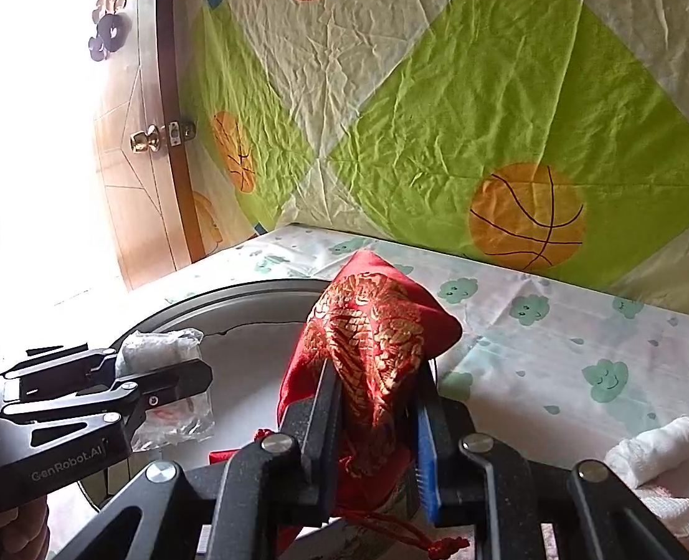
depth diff the spot at pixel (180, 275) - the spot at pixel (343, 379): 45.4 centimeters
depth reading for the spot at pixel (232, 264): 58.0 centimeters
depth to the spot at pixel (345, 393): 10.4 centimeters
the spot at pixel (572, 456) depth (from camera): 21.1 centimeters
the spot at pixel (446, 238) camera distance: 49.6 centimeters
the spot at pixel (598, 470) z distance from camera: 6.0 centimeters
